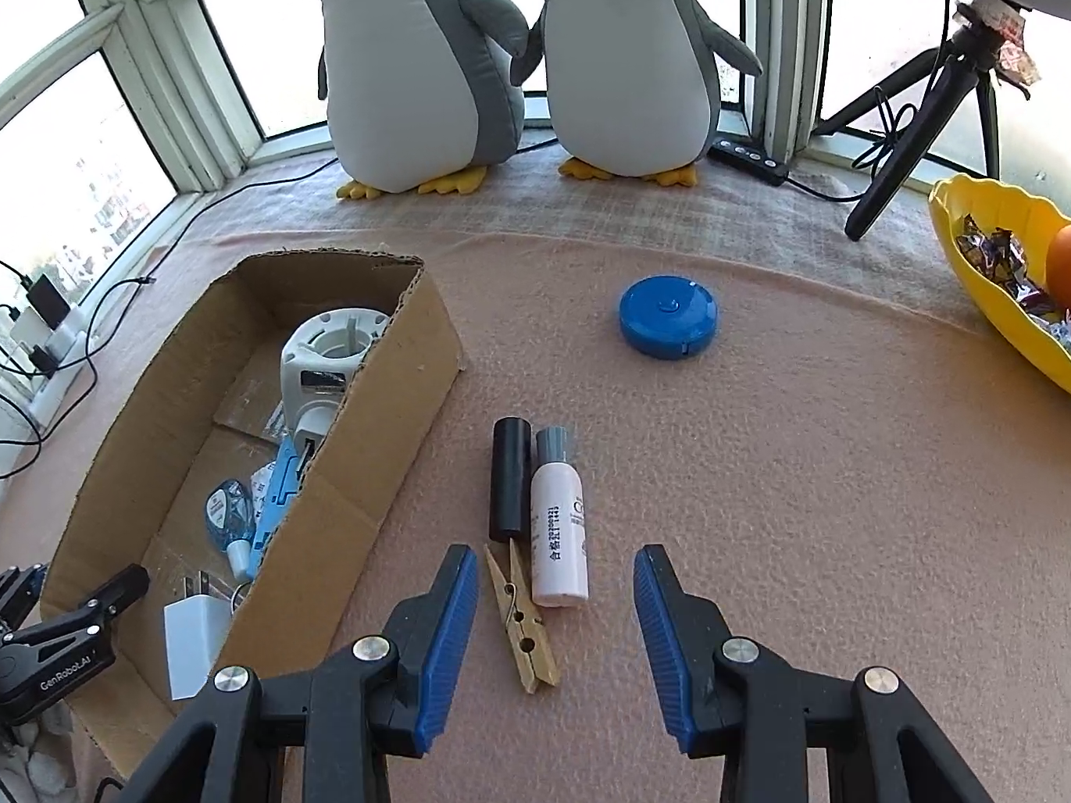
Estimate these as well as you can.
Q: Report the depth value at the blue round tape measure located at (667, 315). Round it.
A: 23 cm
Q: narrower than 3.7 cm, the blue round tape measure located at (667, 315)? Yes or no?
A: no
